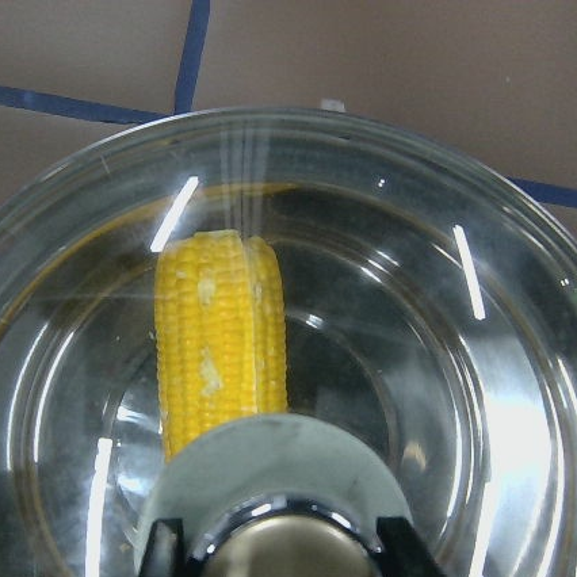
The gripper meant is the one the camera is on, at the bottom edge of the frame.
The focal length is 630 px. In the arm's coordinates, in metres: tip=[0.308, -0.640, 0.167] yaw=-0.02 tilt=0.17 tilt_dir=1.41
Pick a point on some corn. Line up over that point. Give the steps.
Corn: at (220, 304)
Where the gripper would land: (280, 556)
Error right in the image ≈ -0.014 m
Error up in the image ≈ 0.071 m
Image right, in the arm's axes = (cos(yaw), sin(yaw)) = (cos(-0.02), sin(-0.02)) = (1.000, -0.020)
Image up, in the arm's axes = (-sin(yaw), cos(yaw)) = (0.020, 1.000)
Move = error right * image right + error up * image up = -0.014 * (1.000, -0.020) + 0.071 * (0.020, 1.000) = (-0.013, 0.071) m
New position = tip + move = (0.308, -0.640) + (-0.013, 0.071) = (0.295, -0.569) m
Length of the move = sqrt((-0.013)^2 + 0.071^2) = 0.072 m
Lined up already (within 0.02 m)? 0.072 >= 0.02, so no
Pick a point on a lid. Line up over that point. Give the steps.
Lid: at (457, 335)
Where the gripper would land: (280, 556)
Error right in the image ≈ 0.080 m
Error up in the image ≈ 0.060 m
Image right, in the arm's axes = (cos(yaw), sin(yaw)) = (cos(-0.02), sin(-0.02)) = (1.000, -0.020)
Image up, in the arm's axes = (-sin(yaw), cos(yaw)) = (0.020, 1.000)
Move = error right * image right + error up * image up = 0.080 * (1.000, -0.020) + 0.060 * (0.020, 1.000) = (0.081, 0.058) m
New position = tip + move = (0.308, -0.640) + (0.081, 0.058) = (0.389, -0.582) m
Length of the move = sqrt(0.081^2 + 0.058^2) = 0.100 m
Lined up already (within 0.02 m)? 0.100 >= 0.02, so no
